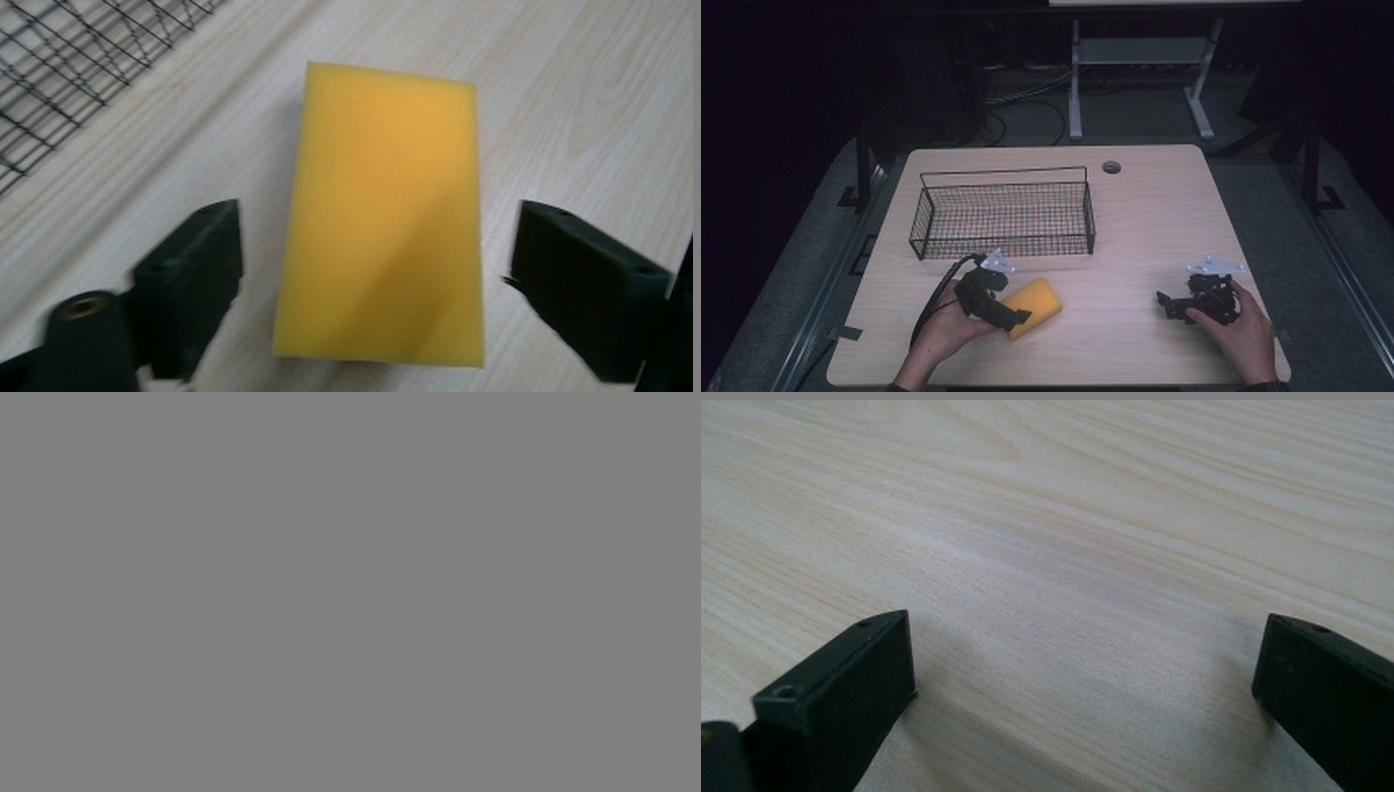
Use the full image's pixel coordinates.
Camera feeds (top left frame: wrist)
- sensor-to-pixel column 229, row 183 distance: 0.15 m
- Euclidean distance pixel column 33, row 107 to the sponge at column 379, row 214: 0.15 m
- distance from camera to the sponge at column 379, row 214: 0.12 m
- pixel column 290, row 193 observed depth: 0.15 m
- measured depth of pixel column 456, row 42: 0.19 m
- distance pixel column 345, row 169 to pixel column 229, row 183: 0.06 m
